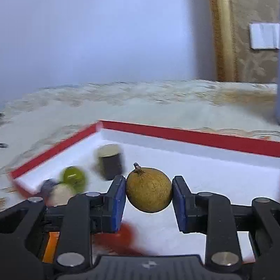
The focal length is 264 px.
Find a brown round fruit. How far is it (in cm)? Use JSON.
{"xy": [148, 190], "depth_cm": 12.4}
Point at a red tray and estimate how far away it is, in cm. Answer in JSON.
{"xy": [197, 136], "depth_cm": 34.2}
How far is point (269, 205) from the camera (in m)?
0.083
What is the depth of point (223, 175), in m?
0.299
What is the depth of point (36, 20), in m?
1.068
